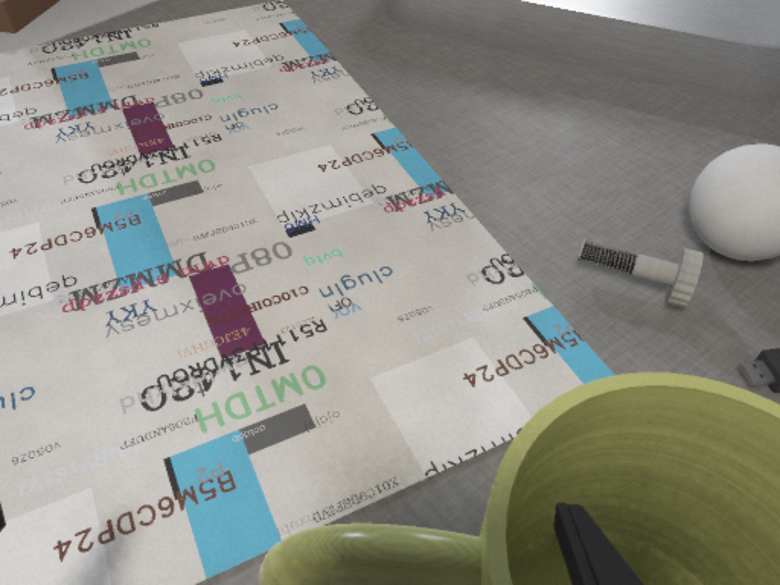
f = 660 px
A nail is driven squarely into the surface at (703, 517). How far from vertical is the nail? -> 87°
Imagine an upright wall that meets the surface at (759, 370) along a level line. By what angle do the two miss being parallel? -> 87°
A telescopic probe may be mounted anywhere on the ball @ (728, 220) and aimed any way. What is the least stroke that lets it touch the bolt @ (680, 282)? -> 1.0 cm
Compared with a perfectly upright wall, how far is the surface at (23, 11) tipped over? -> 0°
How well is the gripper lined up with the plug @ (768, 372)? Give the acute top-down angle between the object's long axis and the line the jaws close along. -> 10°
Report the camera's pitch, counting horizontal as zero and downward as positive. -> 47°
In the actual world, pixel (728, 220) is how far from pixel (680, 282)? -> 2.9 cm
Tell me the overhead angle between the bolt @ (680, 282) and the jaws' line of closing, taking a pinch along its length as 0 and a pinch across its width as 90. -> 22°
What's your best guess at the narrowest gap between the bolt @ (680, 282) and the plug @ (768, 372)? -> 2.4 cm
